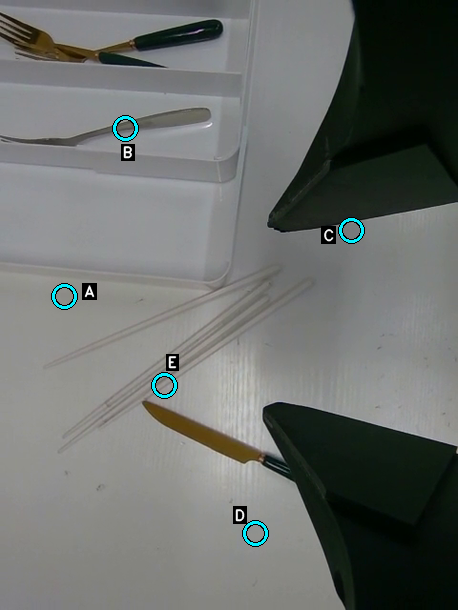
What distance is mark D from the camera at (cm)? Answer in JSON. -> {"result_cm": 32.1}
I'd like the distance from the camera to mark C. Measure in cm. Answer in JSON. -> {"result_cm": 34.0}
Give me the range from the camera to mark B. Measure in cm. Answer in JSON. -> {"result_cm": 34.6}
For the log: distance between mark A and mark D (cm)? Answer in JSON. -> {"result_cm": 27.0}
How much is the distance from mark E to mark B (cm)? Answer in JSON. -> {"result_cm": 24.0}
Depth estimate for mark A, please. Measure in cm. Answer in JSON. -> {"result_cm": 34.3}
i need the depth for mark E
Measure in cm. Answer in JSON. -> {"result_cm": 33.4}
